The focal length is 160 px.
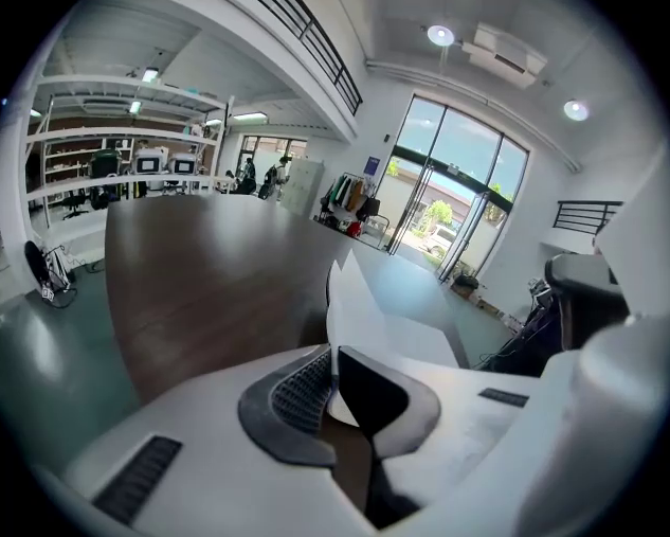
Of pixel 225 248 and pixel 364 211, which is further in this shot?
pixel 364 211

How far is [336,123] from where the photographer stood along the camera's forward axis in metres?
2.577

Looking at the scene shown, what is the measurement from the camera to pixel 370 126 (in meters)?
3.208

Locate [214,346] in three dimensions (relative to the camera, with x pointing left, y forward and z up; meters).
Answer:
(0.144, 0.153, -0.095)

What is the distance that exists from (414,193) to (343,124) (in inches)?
92.45

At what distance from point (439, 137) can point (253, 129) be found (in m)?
5.655

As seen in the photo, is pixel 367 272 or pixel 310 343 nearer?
pixel 310 343

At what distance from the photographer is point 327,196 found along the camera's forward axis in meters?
3.822

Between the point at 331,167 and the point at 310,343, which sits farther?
the point at 331,167

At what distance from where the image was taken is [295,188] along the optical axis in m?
3.977

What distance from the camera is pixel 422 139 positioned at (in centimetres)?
306.9

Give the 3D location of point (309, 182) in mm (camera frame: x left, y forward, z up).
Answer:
(657, 3827, 2238)

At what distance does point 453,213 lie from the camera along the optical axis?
342.1 centimetres

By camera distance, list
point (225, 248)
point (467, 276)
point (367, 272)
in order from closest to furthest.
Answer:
point (225, 248) → point (367, 272) → point (467, 276)

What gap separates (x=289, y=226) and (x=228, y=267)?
0.390 meters

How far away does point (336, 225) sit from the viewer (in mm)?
4110

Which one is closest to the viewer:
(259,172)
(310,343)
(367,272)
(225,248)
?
(310,343)

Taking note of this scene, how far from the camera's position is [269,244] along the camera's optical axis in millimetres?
435

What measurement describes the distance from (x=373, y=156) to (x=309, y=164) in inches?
64.28

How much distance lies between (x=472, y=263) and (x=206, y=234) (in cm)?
503.8

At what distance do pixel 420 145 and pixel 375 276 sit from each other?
4578mm

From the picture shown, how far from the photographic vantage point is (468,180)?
298.0cm

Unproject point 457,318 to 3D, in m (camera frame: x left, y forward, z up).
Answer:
(-2.150, 2.335, -0.874)
